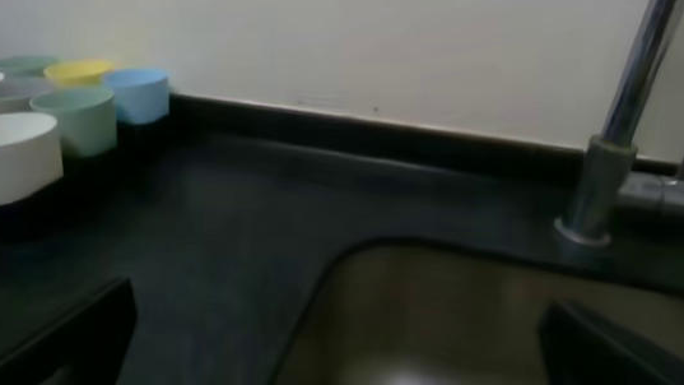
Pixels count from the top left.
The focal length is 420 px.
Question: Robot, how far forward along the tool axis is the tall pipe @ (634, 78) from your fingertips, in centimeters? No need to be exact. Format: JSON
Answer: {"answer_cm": 26}

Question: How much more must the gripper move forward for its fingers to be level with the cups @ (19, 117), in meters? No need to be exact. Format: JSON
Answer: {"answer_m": 0.28}

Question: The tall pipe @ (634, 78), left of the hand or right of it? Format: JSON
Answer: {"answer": "right"}

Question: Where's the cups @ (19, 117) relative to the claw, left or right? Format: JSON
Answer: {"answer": "left"}

